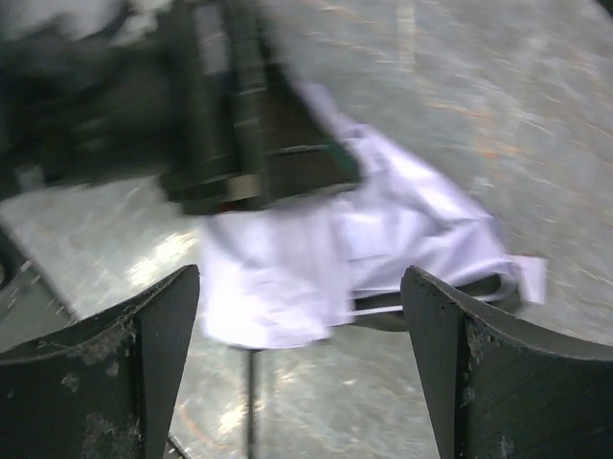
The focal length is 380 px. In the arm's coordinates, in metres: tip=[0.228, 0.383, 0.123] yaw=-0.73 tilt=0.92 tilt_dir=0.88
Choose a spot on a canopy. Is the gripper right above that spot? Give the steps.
Canopy: pixel (326, 249)
Going straight down, the gripper lands at: (303, 268)
Gap right in the picture: about 0.011 m
Gap up in the picture: about 0.010 m
Picture right, in the arm's axes = (cos(yaw), sin(yaw)) = (cos(-0.73), sin(-0.73)) = (0.745, -0.667)
Picture up, in the arm's axes = (-sin(yaw), cos(yaw)) = (0.667, 0.745)
Move = gap right * picture right + gap up * picture up = 0.011 * (0.745, -0.667) + 0.010 * (0.667, 0.745) = (0.015, 0.000) m
Target = tip + move = (0.228, 0.383) + (0.015, 0.000) = (0.243, 0.383) m
Distance to move = sqrt(0.015^2 + 0.000^2) = 0.015 m
Lined up (within 0.02 m)? 0.015 < 0.02, so yes
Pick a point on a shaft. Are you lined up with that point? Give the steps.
Shaft: pixel (251, 403)
Going straight down, the gripper lands at: (303, 268)
Gap right in the picture: about -0.040 m
Gap up in the picture: about -0.099 m
Picture right, in the arm's axes = (cos(yaw), sin(yaw)) = (cos(-0.73), sin(-0.73)) = (0.745, -0.667)
Picture up, in the arm's axes = (-sin(yaw), cos(yaw)) = (0.667, 0.745)
Move = gap right * picture right + gap up * picture up = -0.040 * (0.745, -0.667) + (-0.099) * (0.667, 0.745) = (-0.096, -0.047) m
Target = tip + move = (0.228, 0.383) + (-0.096, -0.047) = (0.132, 0.336) m
Distance to move = sqrt((-0.096)^2 + (-0.047)^2) = 0.107 m
Lined up (within 0.02 m)? 0.107 >= 0.02, so no
